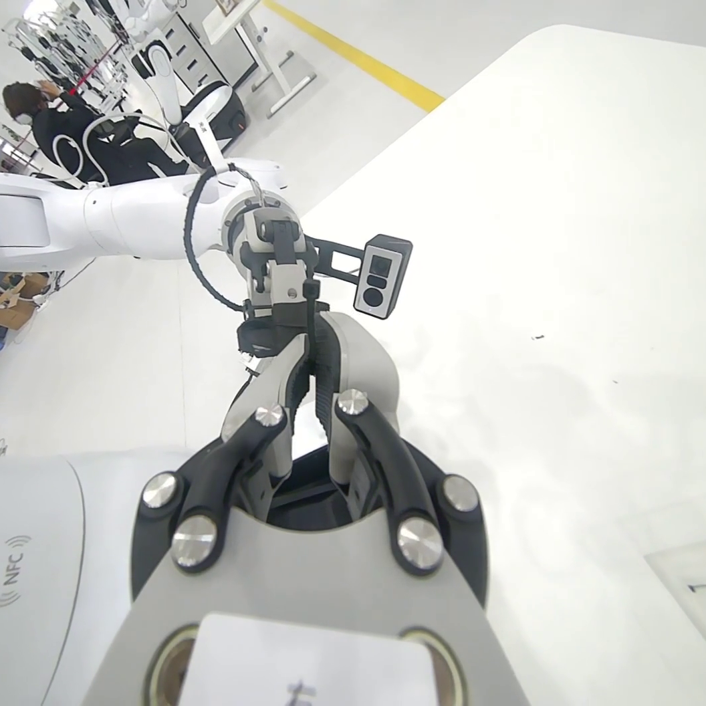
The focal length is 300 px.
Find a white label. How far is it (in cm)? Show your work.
Position in the image: (243, 660)
Edges: (191, 659), (430, 659)
Size in pixels = 430 − 191 = 239 px
Real size ≈ 3.7 cm
Distance = focal length × real size / size in pixels = 300 × 3.7 / 239 = 4.6 cm
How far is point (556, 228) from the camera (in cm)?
39.0
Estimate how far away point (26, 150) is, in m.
4.187
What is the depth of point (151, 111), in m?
3.190
